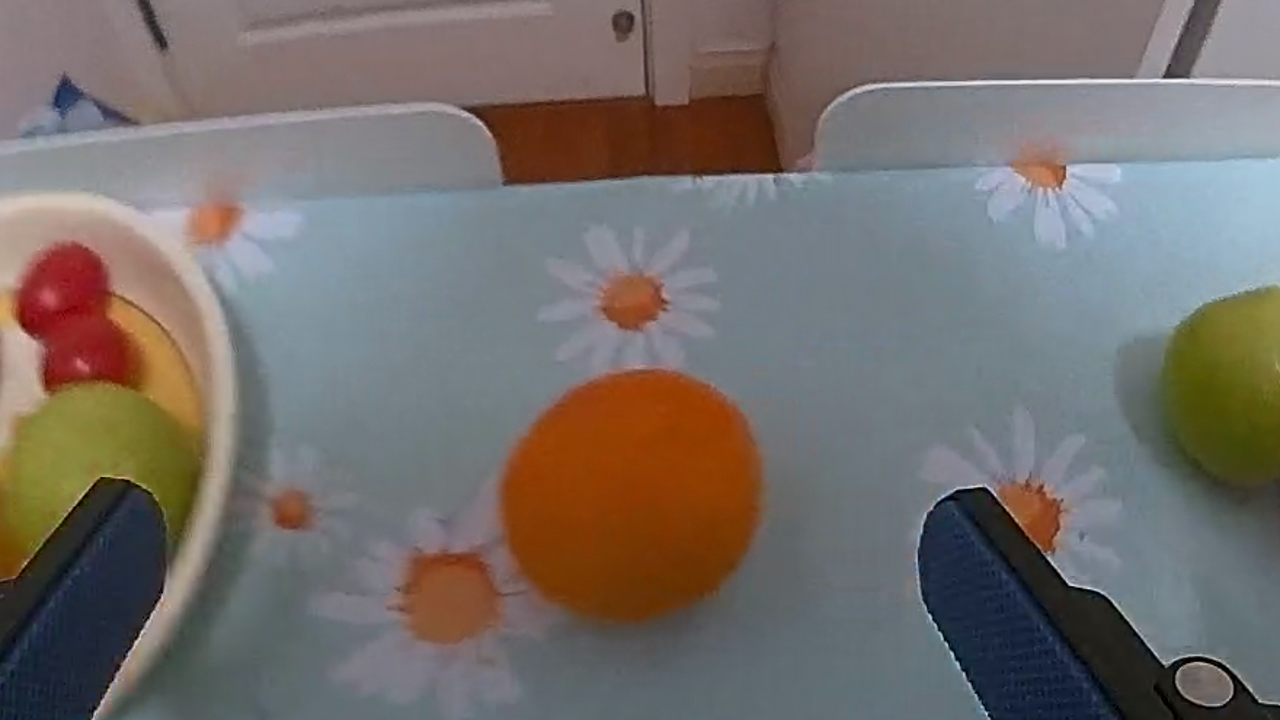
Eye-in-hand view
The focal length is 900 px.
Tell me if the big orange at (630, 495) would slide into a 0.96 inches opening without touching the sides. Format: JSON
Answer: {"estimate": false}
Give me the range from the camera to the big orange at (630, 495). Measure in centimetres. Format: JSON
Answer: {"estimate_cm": 17.7}
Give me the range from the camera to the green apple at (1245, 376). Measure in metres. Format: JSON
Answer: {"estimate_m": 0.176}
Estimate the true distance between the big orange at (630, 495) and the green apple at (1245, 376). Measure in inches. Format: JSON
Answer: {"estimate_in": 6.4}
